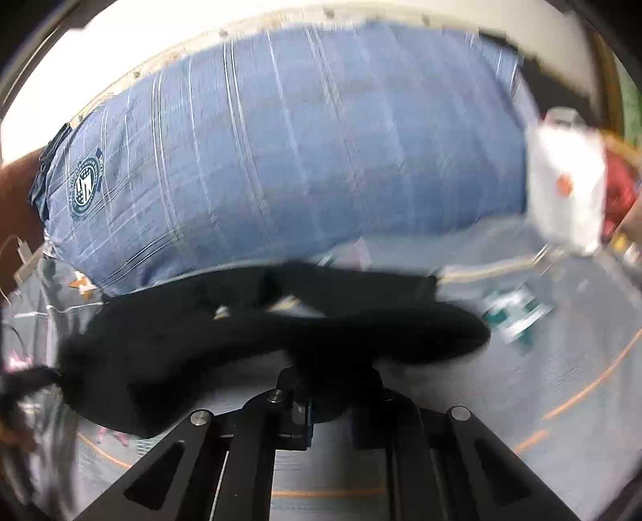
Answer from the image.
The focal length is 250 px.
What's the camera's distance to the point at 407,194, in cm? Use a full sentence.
Measured from the camera, the point at 407,194 is 36.7cm away.
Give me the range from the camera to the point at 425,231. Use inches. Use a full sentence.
The camera sees the point at 425,231 at a depth of 15.7in.
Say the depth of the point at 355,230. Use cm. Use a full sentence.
The point at 355,230 sits 39.7cm from the camera.
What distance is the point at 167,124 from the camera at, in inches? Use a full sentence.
From where the picture was taken, the point at 167,124 is about 12.1in away.
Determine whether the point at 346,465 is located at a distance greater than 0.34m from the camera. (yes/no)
no
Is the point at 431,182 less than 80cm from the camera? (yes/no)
yes
